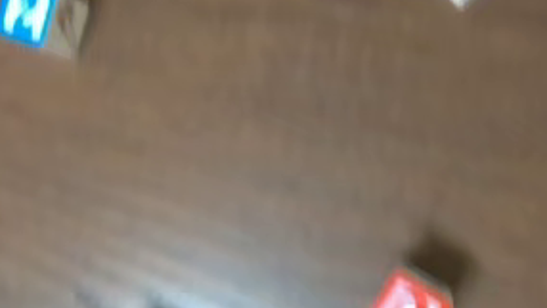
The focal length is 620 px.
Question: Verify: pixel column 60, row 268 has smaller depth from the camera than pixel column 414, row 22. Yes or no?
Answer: No

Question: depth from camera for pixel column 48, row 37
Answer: Approximately 32.2cm

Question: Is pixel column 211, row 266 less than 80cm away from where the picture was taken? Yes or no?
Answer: Yes

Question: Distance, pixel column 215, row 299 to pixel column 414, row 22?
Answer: Approximately 17.3cm

